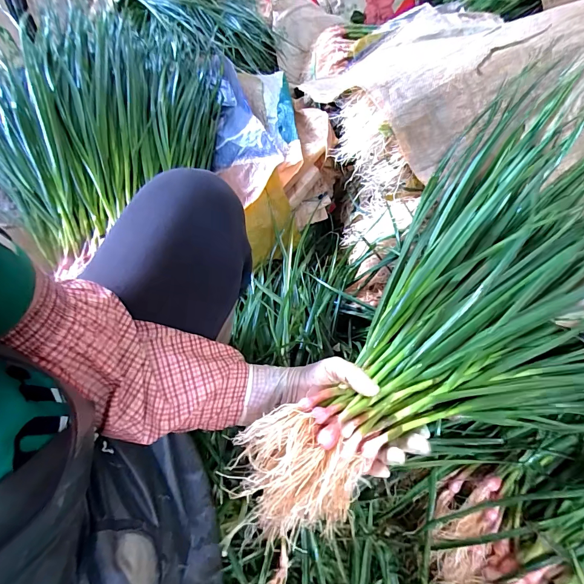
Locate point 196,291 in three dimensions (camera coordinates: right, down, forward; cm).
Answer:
(-9.8, -0.1, 35.4)

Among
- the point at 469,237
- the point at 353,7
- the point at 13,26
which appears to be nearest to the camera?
the point at 469,237

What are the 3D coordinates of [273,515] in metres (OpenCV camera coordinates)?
(-0.018, 0.208, 0.323)

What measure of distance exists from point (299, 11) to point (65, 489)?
48.70 inches

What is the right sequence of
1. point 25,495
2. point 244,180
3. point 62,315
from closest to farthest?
1. point 25,495
2. point 62,315
3. point 244,180

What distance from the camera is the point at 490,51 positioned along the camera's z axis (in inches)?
18.55

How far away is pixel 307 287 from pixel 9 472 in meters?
0.484

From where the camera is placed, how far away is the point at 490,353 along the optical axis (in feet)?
1.216

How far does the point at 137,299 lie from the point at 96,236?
0.331m

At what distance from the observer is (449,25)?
78.7 centimetres

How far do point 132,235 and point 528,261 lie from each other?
452mm

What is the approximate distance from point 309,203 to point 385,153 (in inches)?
7.85

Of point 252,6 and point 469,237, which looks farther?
point 252,6

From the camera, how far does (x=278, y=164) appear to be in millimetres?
628

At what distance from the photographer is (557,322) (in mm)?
390

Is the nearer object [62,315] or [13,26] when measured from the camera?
[62,315]

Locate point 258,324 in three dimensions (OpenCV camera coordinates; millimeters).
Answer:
(-60, 57, 609)

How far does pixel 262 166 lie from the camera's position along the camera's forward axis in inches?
25.24

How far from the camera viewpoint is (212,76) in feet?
2.594

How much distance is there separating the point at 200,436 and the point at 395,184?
0.487m

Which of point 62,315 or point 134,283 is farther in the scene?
point 134,283

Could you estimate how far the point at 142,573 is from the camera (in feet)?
1.002

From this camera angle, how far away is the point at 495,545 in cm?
41.5
